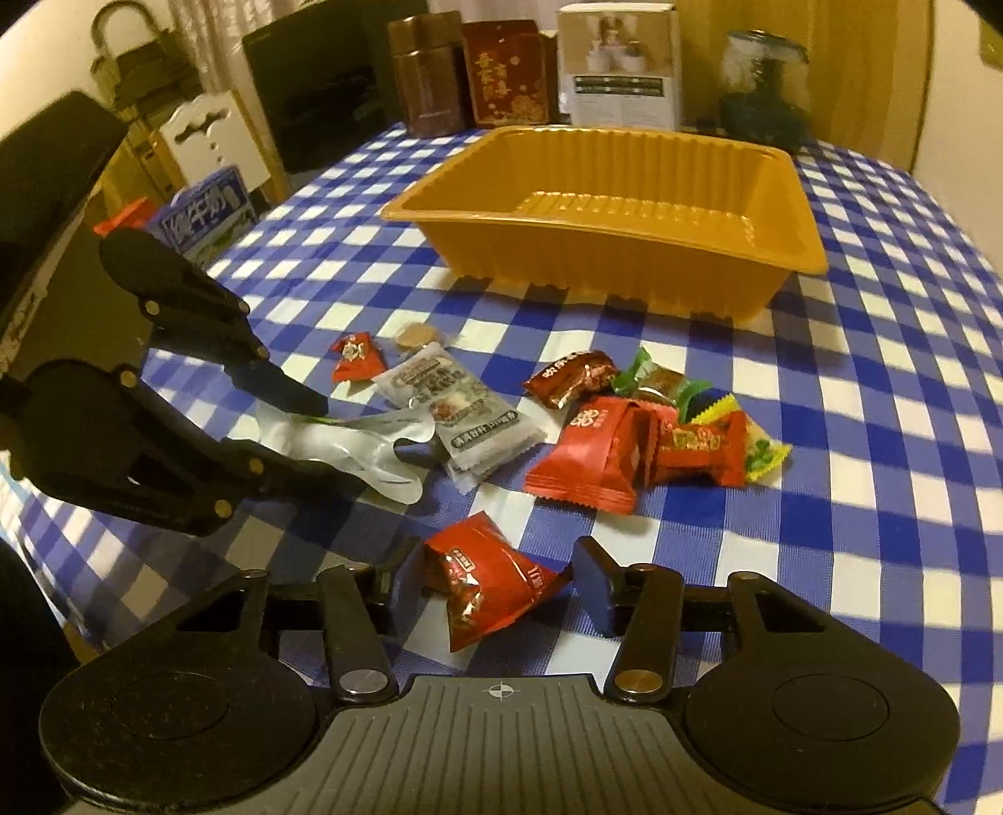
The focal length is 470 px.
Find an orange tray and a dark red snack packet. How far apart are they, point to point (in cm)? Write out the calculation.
Orange tray: at (677, 222), depth ≈ 34.7 cm
Dark red snack packet: at (583, 372), depth ≈ 22.9 cm
Gap across the image ≈ 18.2 cm
Depth gap = 34.7 - 22.9 = 11.8 cm
Distance = √(gap across the image² + depth gap²) = √(18.2² + 11.8²) = 21.7 cm
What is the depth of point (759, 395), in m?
0.223
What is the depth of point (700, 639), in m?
0.154
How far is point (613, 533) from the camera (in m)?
0.189
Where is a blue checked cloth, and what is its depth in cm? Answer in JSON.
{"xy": [872, 366], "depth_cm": 22.4}
